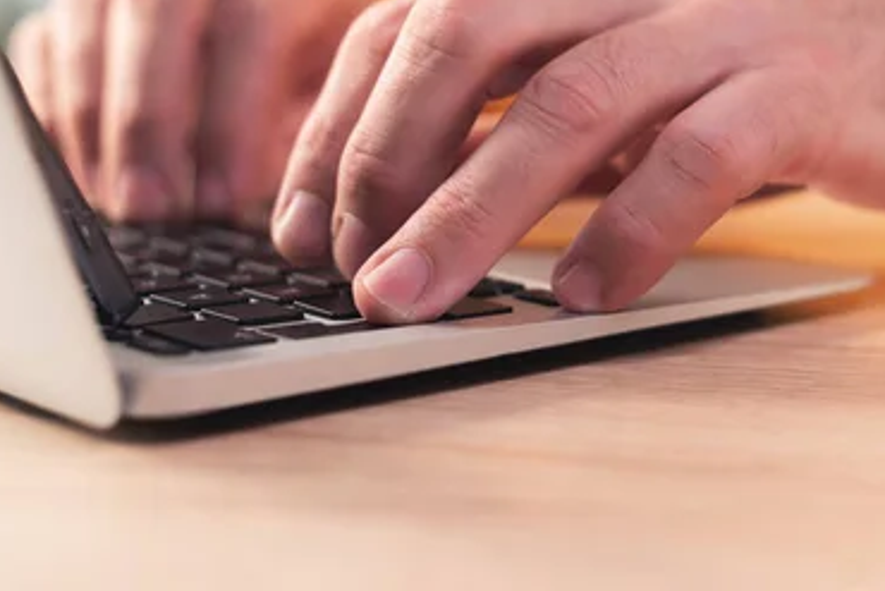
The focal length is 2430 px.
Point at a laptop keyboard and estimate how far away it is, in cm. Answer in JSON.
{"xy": [249, 293], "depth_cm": 61.0}
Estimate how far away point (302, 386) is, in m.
0.547
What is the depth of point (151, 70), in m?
0.860
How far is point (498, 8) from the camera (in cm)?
65.2
